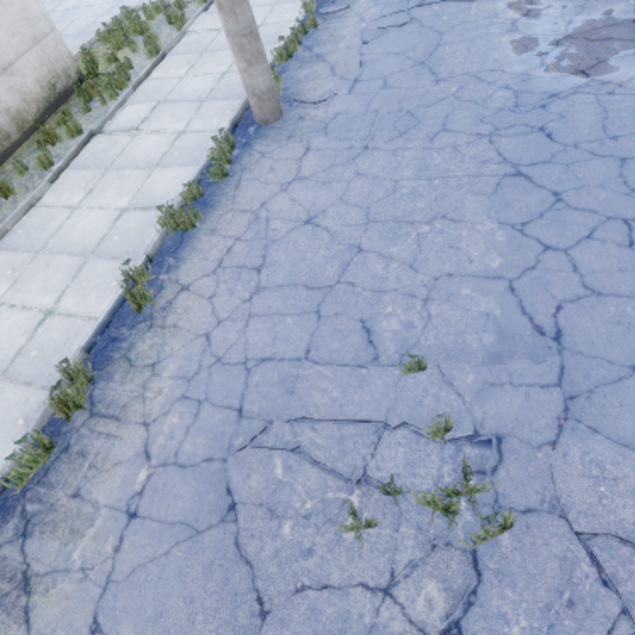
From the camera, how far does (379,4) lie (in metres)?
10.4

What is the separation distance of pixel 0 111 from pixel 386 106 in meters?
7.45

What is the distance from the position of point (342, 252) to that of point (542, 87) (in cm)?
393

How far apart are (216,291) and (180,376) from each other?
1173 millimetres

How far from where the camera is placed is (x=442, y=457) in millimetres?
4761

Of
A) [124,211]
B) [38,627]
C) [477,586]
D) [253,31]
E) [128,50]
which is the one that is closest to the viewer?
[477,586]

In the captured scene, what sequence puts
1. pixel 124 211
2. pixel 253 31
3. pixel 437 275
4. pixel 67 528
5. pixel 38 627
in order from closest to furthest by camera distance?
pixel 38 627 < pixel 67 528 < pixel 437 275 < pixel 253 31 < pixel 124 211

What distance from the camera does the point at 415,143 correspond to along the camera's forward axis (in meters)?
7.41

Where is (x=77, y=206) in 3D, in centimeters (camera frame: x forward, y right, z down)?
(843, -392, -183)

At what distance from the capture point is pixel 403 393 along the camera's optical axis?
204 inches

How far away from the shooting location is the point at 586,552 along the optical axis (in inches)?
165

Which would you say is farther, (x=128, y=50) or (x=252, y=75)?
(x=128, y=50)

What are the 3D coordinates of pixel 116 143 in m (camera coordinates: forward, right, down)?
(9.42, -3.71, -3.23)

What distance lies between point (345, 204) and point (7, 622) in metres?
5.45

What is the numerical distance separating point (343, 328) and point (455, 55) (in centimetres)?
557

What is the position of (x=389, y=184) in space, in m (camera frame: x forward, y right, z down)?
(7.01, 0.93, -1.78)

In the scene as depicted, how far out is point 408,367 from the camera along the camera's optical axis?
5318 mm

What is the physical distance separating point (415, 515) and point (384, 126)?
5.45 meters

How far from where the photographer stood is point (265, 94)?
26.8ft

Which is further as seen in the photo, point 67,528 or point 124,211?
point 124,211

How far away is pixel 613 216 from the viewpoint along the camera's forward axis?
5888 millimetres

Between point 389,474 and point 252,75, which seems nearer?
point 389,474

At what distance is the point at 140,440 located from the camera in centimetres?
554
